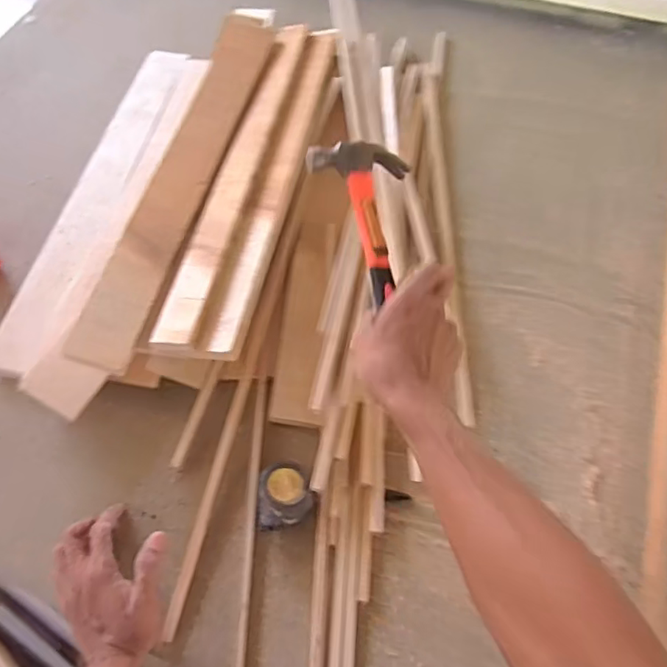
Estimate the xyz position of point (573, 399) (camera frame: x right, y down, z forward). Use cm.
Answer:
(27.6, 7.5, 70.6)

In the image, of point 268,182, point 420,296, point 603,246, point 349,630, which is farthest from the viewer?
point 603,246

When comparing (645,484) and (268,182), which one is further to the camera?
(268,182)

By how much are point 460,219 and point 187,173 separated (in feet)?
1.28

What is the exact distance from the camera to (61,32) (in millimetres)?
1018

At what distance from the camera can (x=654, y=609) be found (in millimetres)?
589

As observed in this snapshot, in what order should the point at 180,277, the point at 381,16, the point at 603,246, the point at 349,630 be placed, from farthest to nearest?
the point at 381,16 > the point at 603,246 > the point at 180,277 > the point at 349,630

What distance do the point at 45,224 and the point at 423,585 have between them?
692 mm

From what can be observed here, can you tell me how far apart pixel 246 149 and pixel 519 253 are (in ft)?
1.32

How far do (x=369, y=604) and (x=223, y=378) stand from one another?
0.938ft

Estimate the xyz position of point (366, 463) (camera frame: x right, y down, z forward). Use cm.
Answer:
(3.2, 13.9, 63.1)

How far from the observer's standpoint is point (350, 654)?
0.56 meters

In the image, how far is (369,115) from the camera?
2.748 ft

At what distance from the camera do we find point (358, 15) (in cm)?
96.3

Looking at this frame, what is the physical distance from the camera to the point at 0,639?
2.855ft

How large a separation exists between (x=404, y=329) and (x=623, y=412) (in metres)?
0.36

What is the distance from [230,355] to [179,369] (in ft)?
0.30

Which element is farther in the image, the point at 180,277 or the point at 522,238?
the point at 522,238

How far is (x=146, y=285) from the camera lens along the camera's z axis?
2.140 feet

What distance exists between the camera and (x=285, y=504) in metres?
0.59

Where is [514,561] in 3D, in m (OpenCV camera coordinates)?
(0.106, 0.136, 0.363)

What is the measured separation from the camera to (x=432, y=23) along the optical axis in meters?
1.02

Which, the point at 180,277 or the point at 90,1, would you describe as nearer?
the point at 180,277
